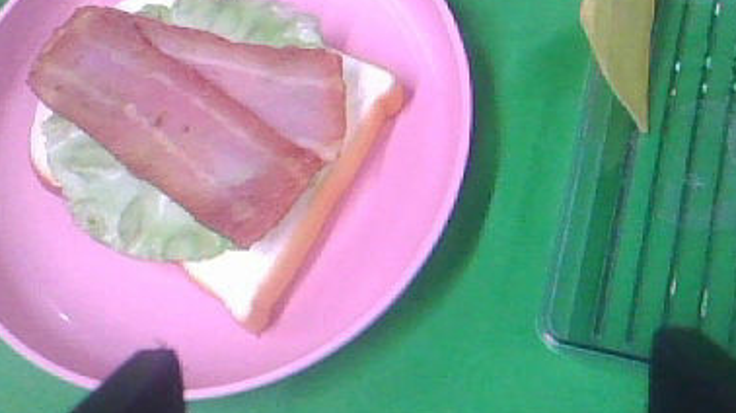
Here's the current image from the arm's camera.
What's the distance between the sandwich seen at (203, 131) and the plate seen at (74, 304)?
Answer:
Just about 8.2 centimetres.
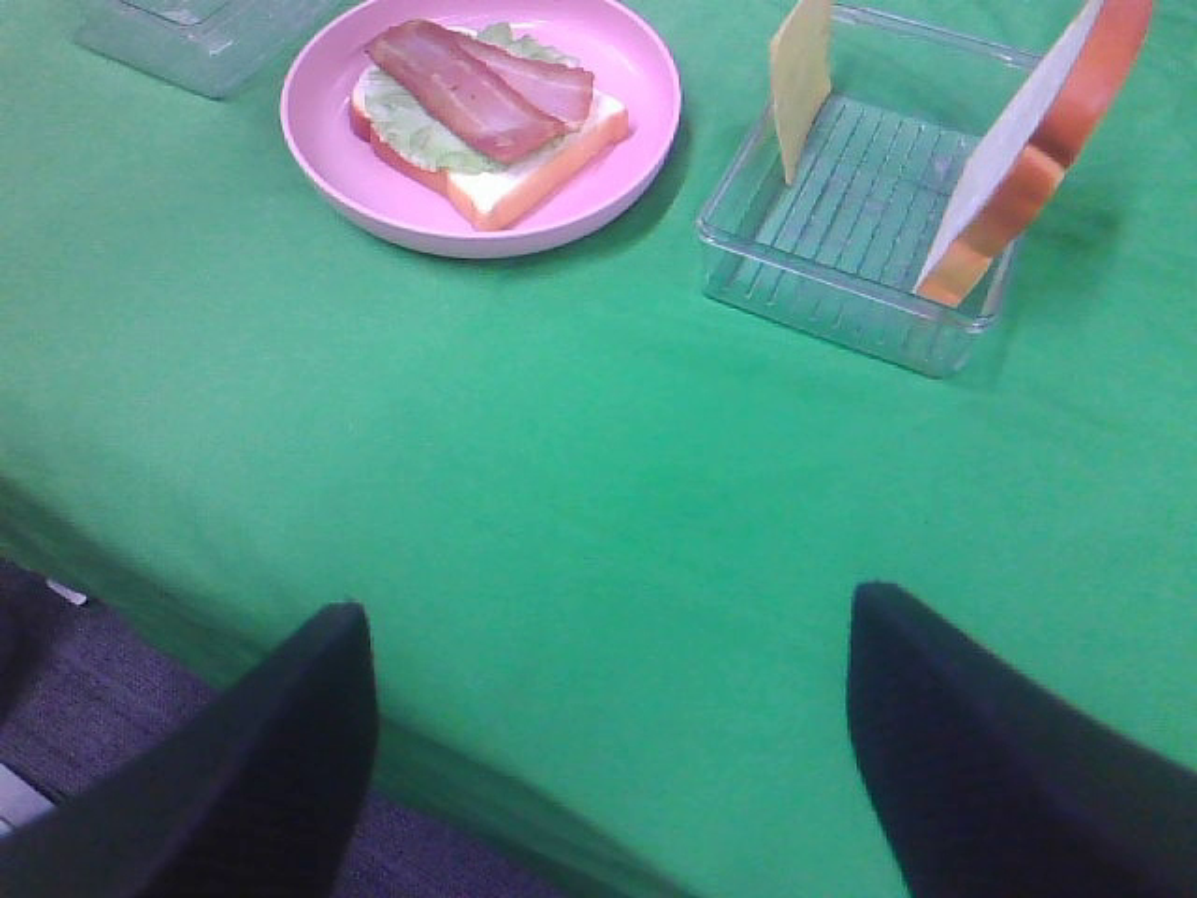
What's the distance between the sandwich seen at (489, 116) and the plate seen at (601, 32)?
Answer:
Just about 10.9 centimetres.
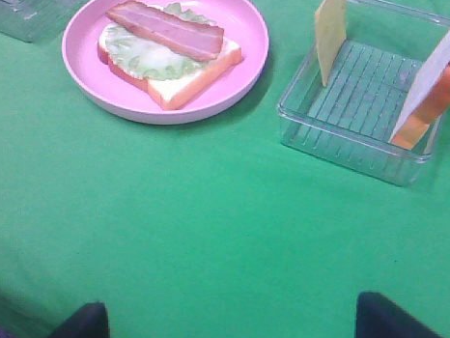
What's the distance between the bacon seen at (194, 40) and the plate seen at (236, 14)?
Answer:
Just about 8.0 centimetres.
